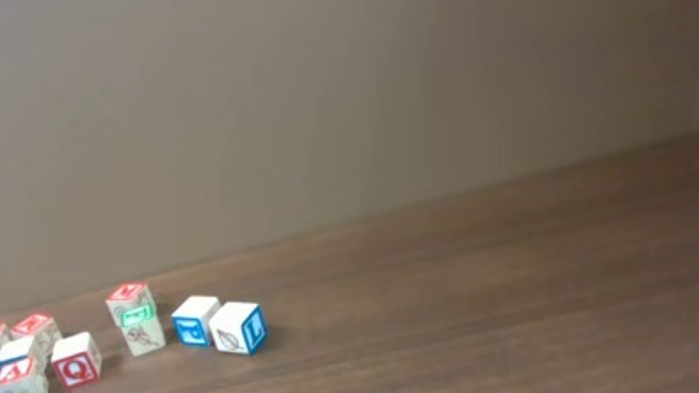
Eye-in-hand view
Find the distance between the red marking @ (38,320) and the cube @ (239,329). Round it. Answer in a sentence. -> Between the red marking @ (38,320) and the cube @ (239,329), the distance is 21cm.
Before I do anything, I need to know how wide the cube @ (239,329) is. Round it. Tell me briefly. -> The cube @ (239,329) is approximately 4cm in width.
Need to know the nearer one: the cube @ (239,329) or the red marking @ (38,320). Answer in a sentence. -> Between the red marking @ (38,320) and the cube @ (239,329), the nearer to the camera turns out to be the cube.
